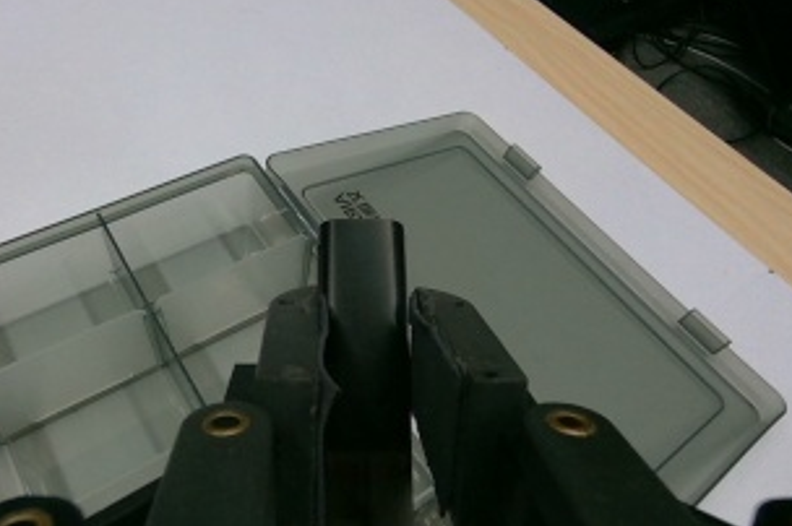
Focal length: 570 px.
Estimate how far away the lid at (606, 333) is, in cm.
24.8
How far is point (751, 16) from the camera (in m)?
1.410
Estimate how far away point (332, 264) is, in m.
0.095
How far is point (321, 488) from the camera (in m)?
0.080
